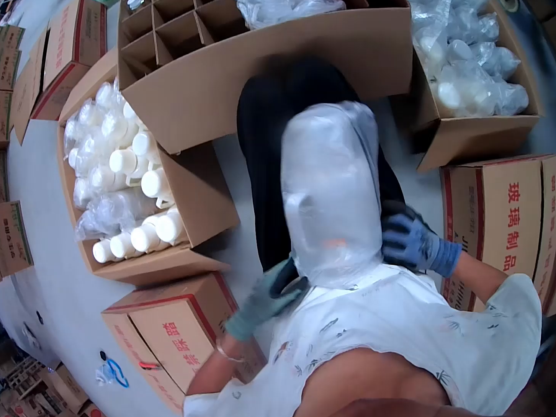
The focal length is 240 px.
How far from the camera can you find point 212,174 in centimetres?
78.2

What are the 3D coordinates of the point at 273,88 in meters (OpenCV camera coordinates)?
(-0.004, -0.211, 0.375)

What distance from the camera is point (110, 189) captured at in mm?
724

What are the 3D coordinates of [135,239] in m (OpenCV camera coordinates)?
(-0.451, 0.100, 0.643)

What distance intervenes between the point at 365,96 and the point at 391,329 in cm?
45.9

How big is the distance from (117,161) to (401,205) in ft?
2.513

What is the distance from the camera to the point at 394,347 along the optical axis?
0.170m

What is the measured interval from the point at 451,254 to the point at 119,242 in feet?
2.963

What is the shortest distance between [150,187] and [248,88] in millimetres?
412

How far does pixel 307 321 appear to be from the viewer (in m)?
0.286

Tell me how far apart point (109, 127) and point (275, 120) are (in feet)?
1.947

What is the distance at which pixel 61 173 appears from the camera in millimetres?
706

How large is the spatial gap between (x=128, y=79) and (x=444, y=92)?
2.609 ft

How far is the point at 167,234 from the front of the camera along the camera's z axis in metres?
0.626

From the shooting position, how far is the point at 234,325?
1.114 feet

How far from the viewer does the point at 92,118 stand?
63.4cm

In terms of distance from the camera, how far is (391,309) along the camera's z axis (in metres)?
0.233

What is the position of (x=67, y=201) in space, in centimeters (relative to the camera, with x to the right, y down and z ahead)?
(-92.5, -3.3, 72.5)
